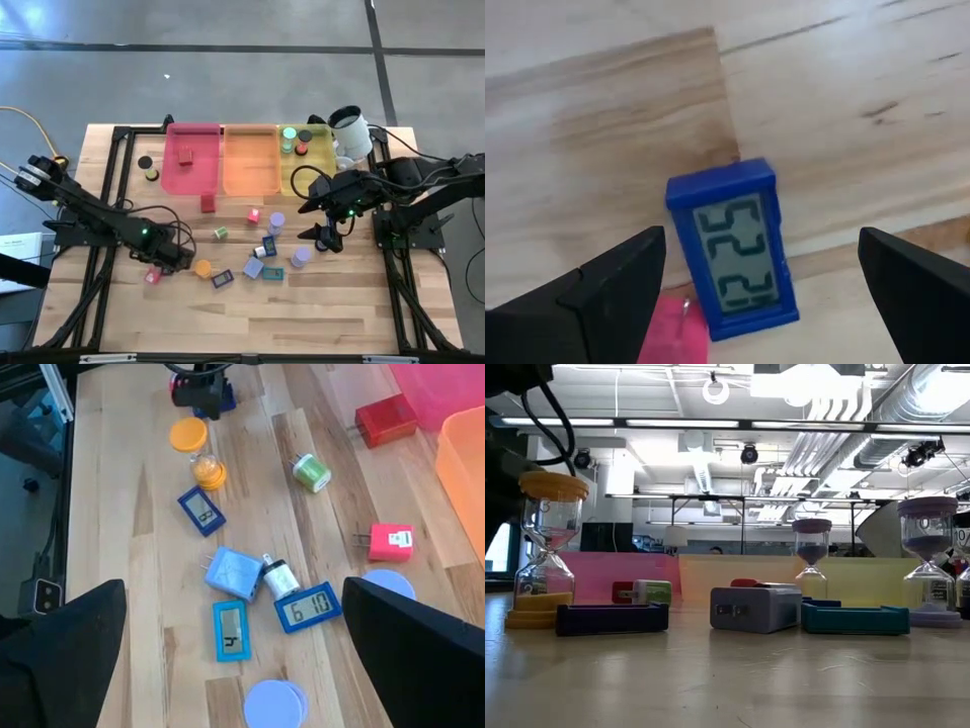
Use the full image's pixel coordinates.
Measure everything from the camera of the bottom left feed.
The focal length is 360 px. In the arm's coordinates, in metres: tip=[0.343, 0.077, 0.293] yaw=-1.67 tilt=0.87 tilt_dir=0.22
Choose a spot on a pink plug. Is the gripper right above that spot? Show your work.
Pink plug: at (390, 541)
Where the gripper would land: (319, 671)
Error right in the picture ≈ 0.085 m
Error up in the picture ≈ 0.117 m
Picture right, in the arm's axes = (cos(yaw), sin(yaw)) = (cos(-1.67), sin(-1.67)) = (-0.099, -0.995)
Picture up, in the arm's axes = (-sin(yaw), cos(yaw)) = (0.995, -0.099)
Move = error right * picture right + error up * picture up = 0.085 * (-0.099, -0.995) + 0.117 * (0.995, -0.099) = (0.108, -0.096) m
New position = tip + move = (0.343, 0.077) + (0.108, -0.096) = (0.451, -0.019) m
Length of the move = sqrt(0.108^2 + (-0.096)^2) = 0.144 m
Lined up (within 0.02 m)? 0.144 >= 0.02, so no
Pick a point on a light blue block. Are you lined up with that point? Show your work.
Light blue block: at (233, 570)
Where the gripper would land: (319, 671)
Error right in the picture ≈ -0.078 m
Error up in the picture ≈ 0.105 m
Picture right, in the arm's axes = (cos(yaw), sin(yaw)) = (cos(-1.67), sin(-1.67)) = (-0.099, -0.995)
Picture up, in the arm's axes = (-sin(yaw), cos(yaw)) = (0.995, -0.099)
Move = error right * picture right + error up * picture up = -0.078 * (-0.099, -0.995) + 0.105 * (0.995, -0.099) = (0.112, 0.067) m
New position = tip + move = (0.343, 0.077) + (0.112, 0.067) = (0.455, 0.144) m
Length of the move = sqrt(0.112^2 + 0.067^2) = 0.131 m
Lined up (within 0.02 m)? 0.131 >= 0.02, so no
